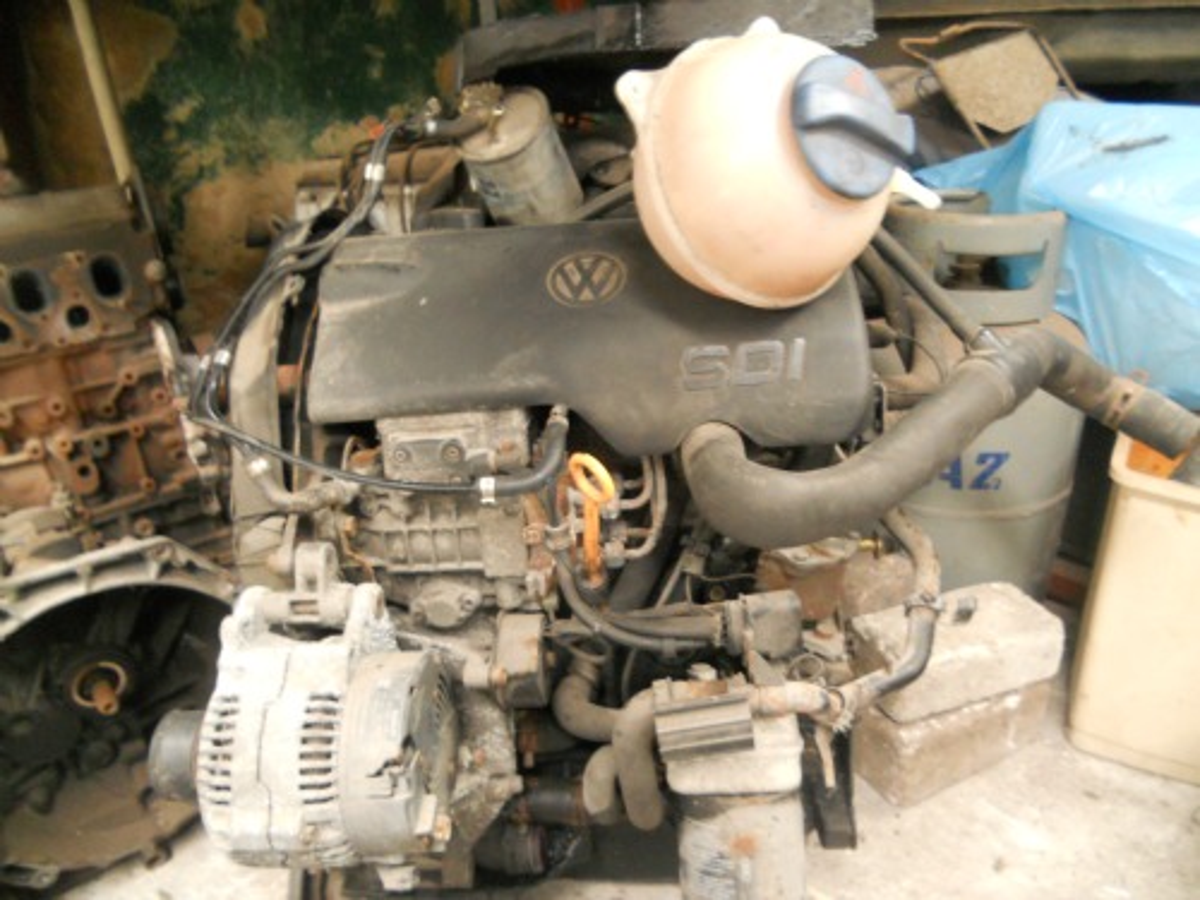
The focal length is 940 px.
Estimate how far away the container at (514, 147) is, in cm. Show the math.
Endpoints: (510, 90), (561, 223)
True size ~ 12.5 cm
Apparent size = sqrt((561 - 510)**2 + (223 - 90)**2) = 142 px
Depth = focal length * true size / apparent size = 940 * 12.5 / 142 = 82.7 cm
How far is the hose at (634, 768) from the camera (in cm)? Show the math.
Endpoints: (634, 695), (648, 831)
True size ~ 9.9 cm
Apparent size = sqrt((648 - 634)**2 + (831 - 695)**2) = 137 px
Depth = focal length * true size / apparent size = 940 * 9.9 / 137 = 67.9 cm
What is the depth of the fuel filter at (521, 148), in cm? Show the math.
Endpoints: (511, 90), (562, 223)
True size ~ 12.5 cm
Apparent size = sqrt((562 - 511)**2 + (223 - 90)**2) = 142 px
Depth = focal length * true size / apparent size = 940 * 12.5 / 142 = 82.7 cm
